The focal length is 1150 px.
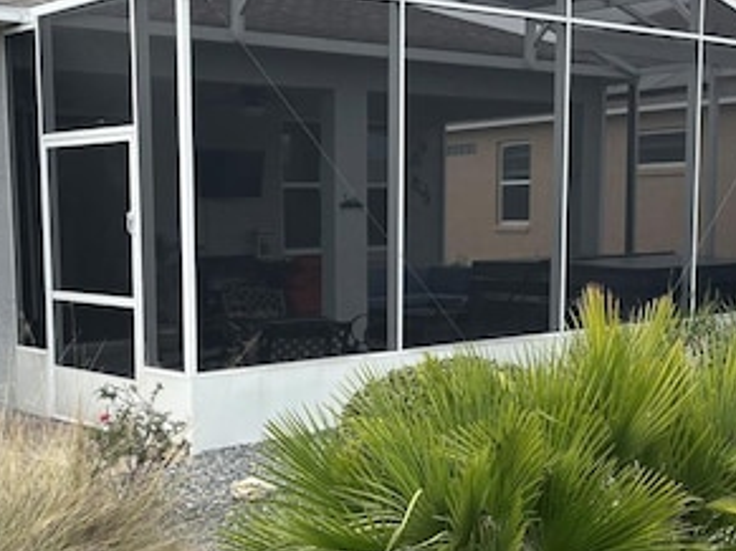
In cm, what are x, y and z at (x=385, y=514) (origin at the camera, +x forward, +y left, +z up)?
(299, -5, -62)

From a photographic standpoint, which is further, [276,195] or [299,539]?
[276,195]

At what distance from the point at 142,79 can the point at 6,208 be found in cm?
234

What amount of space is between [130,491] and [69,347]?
485cm

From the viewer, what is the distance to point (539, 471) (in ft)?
9.30

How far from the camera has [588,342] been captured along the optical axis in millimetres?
3315

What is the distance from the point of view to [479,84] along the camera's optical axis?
935 cm

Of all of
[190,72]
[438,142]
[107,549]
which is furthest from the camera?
[438,142]

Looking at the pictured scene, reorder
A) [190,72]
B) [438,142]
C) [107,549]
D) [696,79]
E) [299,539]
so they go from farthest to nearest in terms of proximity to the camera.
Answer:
[696,79], [438,142], [190,72], [107,549], [299,539]

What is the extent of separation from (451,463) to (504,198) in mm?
6874

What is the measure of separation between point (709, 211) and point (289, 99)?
5.35m

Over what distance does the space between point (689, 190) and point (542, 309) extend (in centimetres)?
229

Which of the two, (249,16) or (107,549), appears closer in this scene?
(107,549)

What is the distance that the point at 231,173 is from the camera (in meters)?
7.75

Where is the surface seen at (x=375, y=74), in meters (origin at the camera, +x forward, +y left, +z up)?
(8.58, -0.05, 1.46)

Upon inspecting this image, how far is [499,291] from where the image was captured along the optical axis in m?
9.68

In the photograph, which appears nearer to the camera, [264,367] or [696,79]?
[264,367]

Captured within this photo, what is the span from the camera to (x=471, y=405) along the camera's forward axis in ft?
10.4

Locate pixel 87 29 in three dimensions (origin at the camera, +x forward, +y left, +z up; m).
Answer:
(8.28, 2.01, 1.76)

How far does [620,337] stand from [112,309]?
5561 millimetres

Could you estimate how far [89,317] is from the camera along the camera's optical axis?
8.50 meters

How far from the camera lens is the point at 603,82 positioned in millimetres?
10488

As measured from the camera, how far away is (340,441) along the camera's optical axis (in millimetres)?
3212
